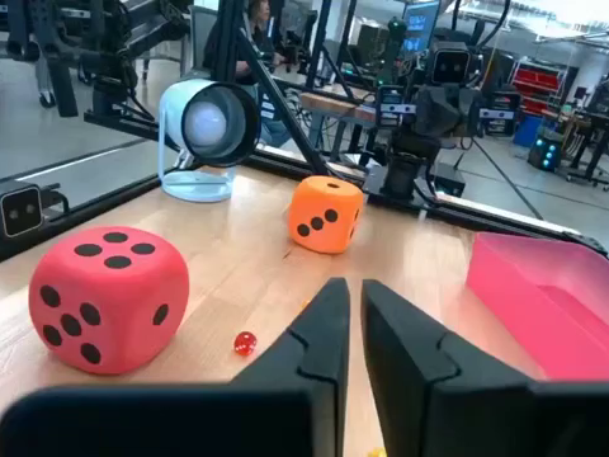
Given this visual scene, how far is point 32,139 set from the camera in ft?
9.776

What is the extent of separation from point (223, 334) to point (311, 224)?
0.671ft

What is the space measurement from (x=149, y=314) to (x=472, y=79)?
1.682ft

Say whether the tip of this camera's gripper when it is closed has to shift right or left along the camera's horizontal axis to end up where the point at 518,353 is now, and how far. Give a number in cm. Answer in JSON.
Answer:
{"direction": "right", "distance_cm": 20.9}

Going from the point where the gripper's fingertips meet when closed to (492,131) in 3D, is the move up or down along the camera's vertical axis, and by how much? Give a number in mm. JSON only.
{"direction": "up", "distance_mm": 149}

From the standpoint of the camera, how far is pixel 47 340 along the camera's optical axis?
29.2 centimetres

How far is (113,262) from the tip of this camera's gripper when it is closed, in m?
0.229

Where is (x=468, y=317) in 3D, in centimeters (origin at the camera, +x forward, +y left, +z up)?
(46.5, -18.9, -10.3)

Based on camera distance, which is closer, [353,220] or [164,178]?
[353,220]

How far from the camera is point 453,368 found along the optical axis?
0.061 metres

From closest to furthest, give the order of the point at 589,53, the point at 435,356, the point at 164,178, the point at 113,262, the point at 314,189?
the point at 435,356 → the point at 113,262 → the point at 314,189 → the point at 164,178 → the point at 589,53

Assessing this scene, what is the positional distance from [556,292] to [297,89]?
5.599ft

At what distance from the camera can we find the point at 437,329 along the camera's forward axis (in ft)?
0.246

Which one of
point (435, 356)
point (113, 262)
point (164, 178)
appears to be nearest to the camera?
point (435, 356)

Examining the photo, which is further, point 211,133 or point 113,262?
point 211,133

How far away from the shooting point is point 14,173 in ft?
8.023

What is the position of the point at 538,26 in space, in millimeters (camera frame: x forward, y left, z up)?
(4382, -2568, 2216)

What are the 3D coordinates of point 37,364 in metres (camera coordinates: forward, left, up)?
(0.294, 0.187, -0.096)

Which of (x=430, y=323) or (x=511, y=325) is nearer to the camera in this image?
(x=430, y=323)

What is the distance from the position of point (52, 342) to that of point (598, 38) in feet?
18.638

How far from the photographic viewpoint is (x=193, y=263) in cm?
45.5

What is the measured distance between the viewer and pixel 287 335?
74mm

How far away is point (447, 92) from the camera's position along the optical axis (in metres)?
0.553

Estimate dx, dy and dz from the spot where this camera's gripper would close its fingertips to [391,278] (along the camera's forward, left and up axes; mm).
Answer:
(404, -95, -44)

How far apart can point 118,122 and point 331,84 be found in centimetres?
168.6

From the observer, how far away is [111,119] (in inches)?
32.83

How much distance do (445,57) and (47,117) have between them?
12.497 ft
